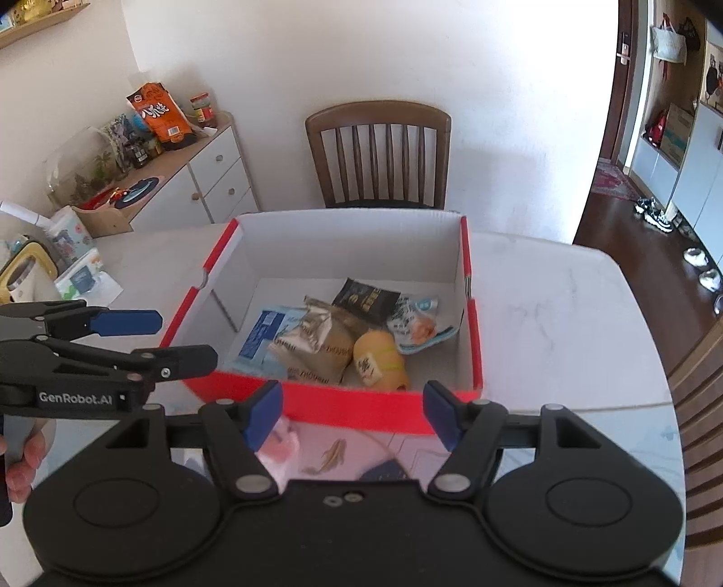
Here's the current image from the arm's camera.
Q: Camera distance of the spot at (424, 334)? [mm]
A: 358 millimeters.
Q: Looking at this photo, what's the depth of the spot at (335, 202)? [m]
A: 1.194 meters.
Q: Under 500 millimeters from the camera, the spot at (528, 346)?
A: Yes.
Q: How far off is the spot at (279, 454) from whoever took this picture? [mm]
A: 279 millimeters.
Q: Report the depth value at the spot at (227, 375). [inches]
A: 10.1 inches.
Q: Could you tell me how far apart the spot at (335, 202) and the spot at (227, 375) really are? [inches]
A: 40.8 inches.
